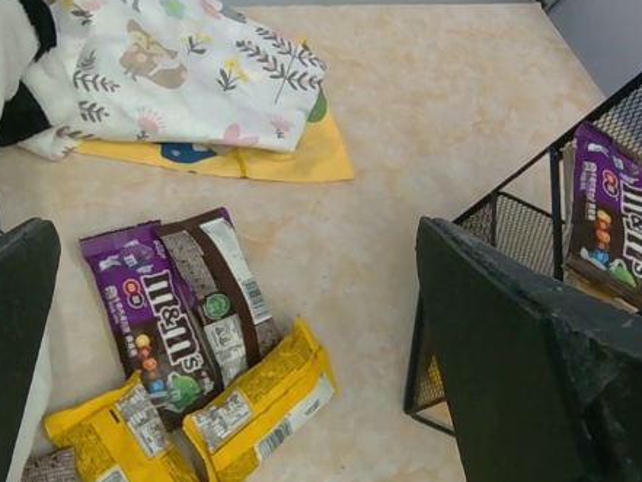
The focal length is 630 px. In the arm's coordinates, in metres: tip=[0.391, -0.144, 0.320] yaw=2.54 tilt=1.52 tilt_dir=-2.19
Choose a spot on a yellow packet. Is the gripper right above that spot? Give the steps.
Yellow packet: at (278, 393)
Going straight down, the gripper lands at: (82, 466)
Error right in the picture ≈ 0.118 m
Error up in the picture ≈ 0.048 m
Picture right, in the arm's axes = (cos(yaw), sin(yaw)) = (cos(2.54), sin(2.54)) = (-0.824, 0.566)
Picture up, in the arm's axes = (-sin(yaw), cos(yaw)) = (-0.566, -0.824)
Move = error right * picture right + error up * picture up = 0.118 * (-0.824, 0.566) + 0.048 * (-0.566, -0.824) = (-0.124, 0.027) m
Target = tip + move = (0.391, -0.144) + (-0.124, 0.027) = (0.267, -0.117) m
Distance to move = sqrt((-0.124)^2 + 0.027^2) = 0.127 m
Lined up (within 0.02 m)? 0.127 >= 0.02, so no
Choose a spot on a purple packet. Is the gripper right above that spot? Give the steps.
Purple packet: at (146, 291)
Going straight down, the gripper lands at: (82, 466)
Error right in the picture ≈ 0.026 m
Error up in the picture ≈ 0.110 m
Picture right, in the arm's axes = (cos(yaw), sin(yaw)) = (cos(2.54), sin(2.54)) = (-0.824, 0.566)
Picture up, in the arm's axes = (-sin(yaw), cos(yaw)) = (-0.566, -0.824)
Move = error right * picture right + error up * picture up = 0.026 * (-0.824, 0.566) + 0.110 * (-0.566, -0.824) = (-0.084, -0.076) m
Target = tip + move = (0.391, -0.144) + (-0.084, -0.076) = (0.307, -0.220) m
Distance to move = sqrt((-0.084)^2 + (-0.076)^2) = 0.113 m
Lined up (within 0.02 m)? 0.113 >= 0.02, so no
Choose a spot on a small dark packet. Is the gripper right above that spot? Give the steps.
Small dark packet: at (201, 242)
Going straight down, the gripper lands at: (82, 466)
Error right in the picture ≈ 0.063 m
Error up in the picture ≈ 0.152 m
Picture right, in the arm's axes = (cos(yaw), sin(yaw)) = (cos(2.54), sin(2.54)) = (-0.824, 0.566)
Picture up, in the arm's axes = (-sin(yaw), cos(yaw)) = (-0.566, -0.824)
Move = error right * picture right + error up * picture up = 0.063 * (-0.824, 0.566) + 0.152 * (-0.566, -0.824) = (-0.138, -0.090) m
Target = tip + move = (0.391, -0.144) + (-0.138, -0.090) = (0.253, -0.234) m
Distance to move = sqrt((-0.138)^2 + (-0.090)^2) = 0.165 m
Lined up (within 0.02 m)? 0.165 >= 0.02, so no
